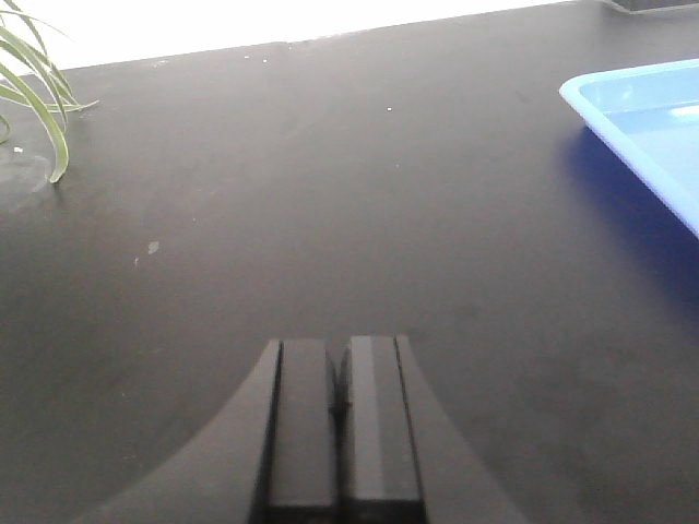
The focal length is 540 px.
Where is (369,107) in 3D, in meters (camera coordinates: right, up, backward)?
(0.031, 0.135, -0.545)

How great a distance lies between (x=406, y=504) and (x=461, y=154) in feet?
1.301

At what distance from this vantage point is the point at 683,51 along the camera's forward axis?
55.4cm

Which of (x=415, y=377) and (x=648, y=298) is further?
(x=648, y=298)

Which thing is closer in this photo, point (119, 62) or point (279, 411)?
point (279, 411)

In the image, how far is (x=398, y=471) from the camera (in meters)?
0.077

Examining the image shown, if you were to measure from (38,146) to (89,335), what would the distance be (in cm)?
34.2

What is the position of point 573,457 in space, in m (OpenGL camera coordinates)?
(0.096, -0.090, -0.223)

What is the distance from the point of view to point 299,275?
344mm

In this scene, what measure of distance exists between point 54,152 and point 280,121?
0.782ft

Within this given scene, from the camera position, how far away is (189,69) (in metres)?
0.720

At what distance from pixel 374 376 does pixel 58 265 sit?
0.359 meters

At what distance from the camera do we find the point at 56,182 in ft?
1.647

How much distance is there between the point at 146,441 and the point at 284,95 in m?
0.436

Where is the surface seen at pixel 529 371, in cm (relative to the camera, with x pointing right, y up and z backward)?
(9.1, -6.3, -26.0)

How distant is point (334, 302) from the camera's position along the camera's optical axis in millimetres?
319

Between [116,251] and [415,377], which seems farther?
[116,251]

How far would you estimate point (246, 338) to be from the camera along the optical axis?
1.001 ft

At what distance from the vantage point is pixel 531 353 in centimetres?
26.8

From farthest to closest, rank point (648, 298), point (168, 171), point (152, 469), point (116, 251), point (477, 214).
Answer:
point (168, 171) → point (116, 251) → point (477, 214) → point (648, 298) → point (152, 469)

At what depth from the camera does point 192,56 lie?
764mm

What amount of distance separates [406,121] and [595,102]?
0.525ft

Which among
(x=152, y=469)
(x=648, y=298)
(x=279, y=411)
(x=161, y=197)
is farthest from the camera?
(x=161, y=197)
